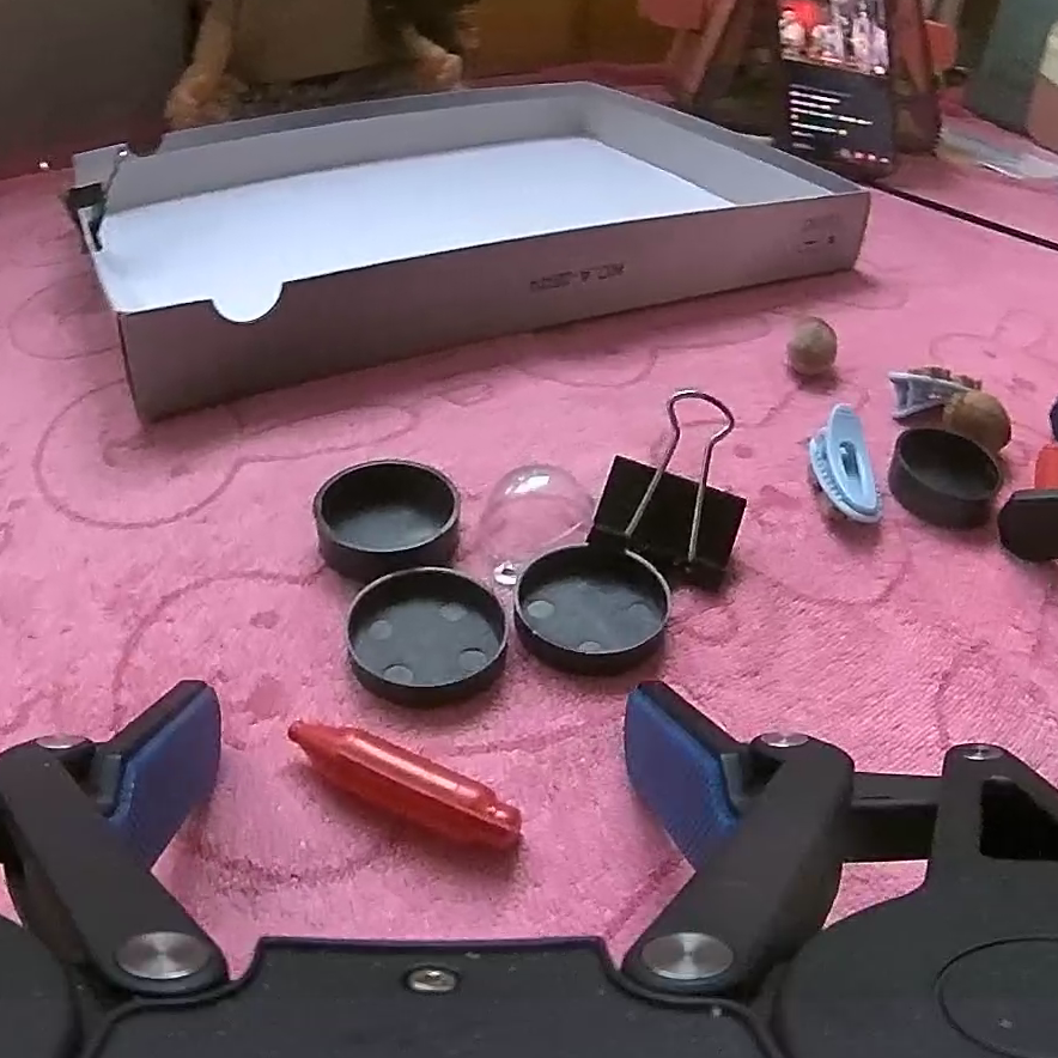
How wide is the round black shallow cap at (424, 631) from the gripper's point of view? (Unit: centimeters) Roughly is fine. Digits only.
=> 3
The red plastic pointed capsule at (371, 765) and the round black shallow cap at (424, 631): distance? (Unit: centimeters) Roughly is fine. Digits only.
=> 4
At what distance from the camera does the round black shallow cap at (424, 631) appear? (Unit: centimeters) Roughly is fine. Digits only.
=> 18
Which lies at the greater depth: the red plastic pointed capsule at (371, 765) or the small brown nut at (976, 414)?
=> small brown nut
